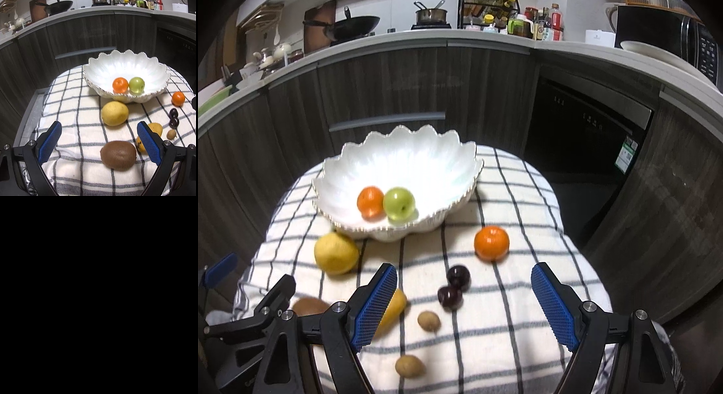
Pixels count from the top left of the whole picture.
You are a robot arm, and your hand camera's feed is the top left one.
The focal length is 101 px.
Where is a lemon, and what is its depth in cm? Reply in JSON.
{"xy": [114, 113], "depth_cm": 19.8}
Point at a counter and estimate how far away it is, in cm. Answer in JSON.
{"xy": [133, 11], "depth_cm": 60.7}
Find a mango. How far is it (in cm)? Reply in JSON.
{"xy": [156, 128], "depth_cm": 17.3}
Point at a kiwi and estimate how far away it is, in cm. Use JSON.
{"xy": [118, 155], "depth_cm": 13.4}
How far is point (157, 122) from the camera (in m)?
0.218
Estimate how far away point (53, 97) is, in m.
0.324
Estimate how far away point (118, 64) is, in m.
0.408
